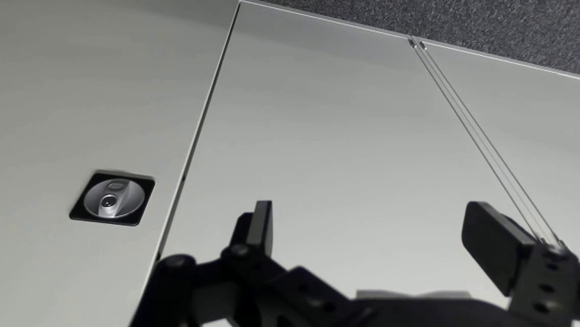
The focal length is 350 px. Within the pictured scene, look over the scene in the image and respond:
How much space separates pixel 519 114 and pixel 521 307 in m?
1.101

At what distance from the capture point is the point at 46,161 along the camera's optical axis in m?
0.519

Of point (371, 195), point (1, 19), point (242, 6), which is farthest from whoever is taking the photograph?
point (242, 6)

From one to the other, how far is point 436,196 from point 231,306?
0.600m

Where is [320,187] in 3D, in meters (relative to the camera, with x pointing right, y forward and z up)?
(0.052, 0.592, -0.041)

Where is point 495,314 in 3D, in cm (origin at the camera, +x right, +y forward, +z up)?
(4.8, 8.0, -3.5)

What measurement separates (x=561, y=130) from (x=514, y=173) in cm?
36.5

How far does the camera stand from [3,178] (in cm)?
48.4

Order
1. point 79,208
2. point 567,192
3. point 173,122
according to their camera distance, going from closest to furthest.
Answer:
1. point 79,208
2. point 173,122
3. point 567,192

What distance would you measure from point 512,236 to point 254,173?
0.484 m

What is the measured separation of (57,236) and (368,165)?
1.637 ft

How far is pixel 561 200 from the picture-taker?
28.02 inches

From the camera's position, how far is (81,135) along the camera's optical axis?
0.572 meters

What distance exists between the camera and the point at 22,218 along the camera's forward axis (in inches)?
17.51

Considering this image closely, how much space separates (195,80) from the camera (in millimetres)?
763

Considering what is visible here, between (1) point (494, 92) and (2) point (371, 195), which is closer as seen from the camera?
(2) point (371, 195)

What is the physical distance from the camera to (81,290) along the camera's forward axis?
39.1 centimetres

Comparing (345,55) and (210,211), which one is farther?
(345,55)

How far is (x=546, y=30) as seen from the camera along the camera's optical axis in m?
1.304

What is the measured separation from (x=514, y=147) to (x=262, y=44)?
696mm

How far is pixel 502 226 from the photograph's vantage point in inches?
5.03

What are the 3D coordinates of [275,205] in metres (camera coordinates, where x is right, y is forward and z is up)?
(-0.022, 0.542, -0.065)
